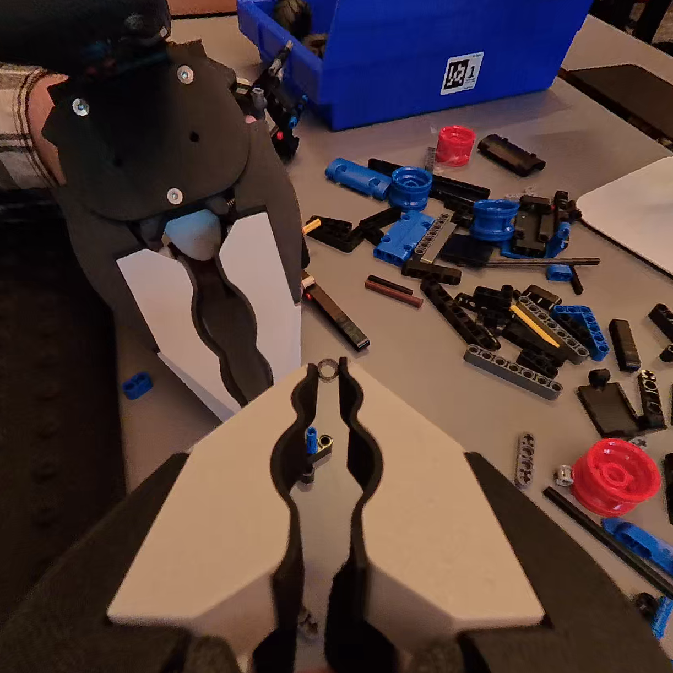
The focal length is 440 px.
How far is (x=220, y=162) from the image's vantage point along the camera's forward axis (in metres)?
0.189

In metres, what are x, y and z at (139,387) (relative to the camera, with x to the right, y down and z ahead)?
(-0.105, 0.030, 0.231)

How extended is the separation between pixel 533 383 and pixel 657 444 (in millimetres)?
68

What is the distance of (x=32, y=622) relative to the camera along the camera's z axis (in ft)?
0.181

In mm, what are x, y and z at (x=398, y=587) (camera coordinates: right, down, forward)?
(9, 39, 62)

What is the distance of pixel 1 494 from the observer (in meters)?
0.172

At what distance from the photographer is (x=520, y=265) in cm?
32.6

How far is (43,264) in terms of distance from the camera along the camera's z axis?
0.903 ft

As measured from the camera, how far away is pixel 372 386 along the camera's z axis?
0.384ft

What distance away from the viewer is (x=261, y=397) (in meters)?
0.111

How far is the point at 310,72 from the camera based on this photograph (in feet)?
1.384

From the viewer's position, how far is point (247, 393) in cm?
23.9

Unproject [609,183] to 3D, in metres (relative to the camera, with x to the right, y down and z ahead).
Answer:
(0.231, -0.121, 0.410)
